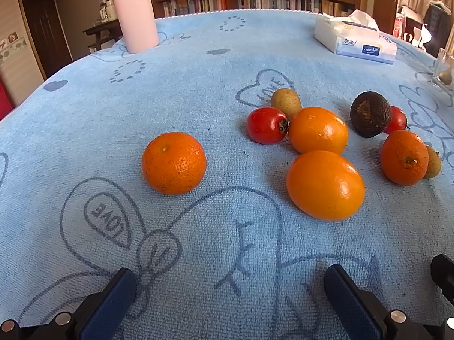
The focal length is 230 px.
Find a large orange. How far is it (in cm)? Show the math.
Position in the image: (174, 163)
Edge pixels: (141, 163), (206, 163)
Span in the image = 206 - 141 = 65 px
True span ≈ 3.7 cm
Depth = focal length * true span / span in the image = 230 * 3.7 / 65 = 13.1 cm
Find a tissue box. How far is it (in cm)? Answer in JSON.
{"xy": [355, 36], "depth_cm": 24.2}
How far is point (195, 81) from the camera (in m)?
0.22
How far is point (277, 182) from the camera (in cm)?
14.1
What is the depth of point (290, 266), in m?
0.11
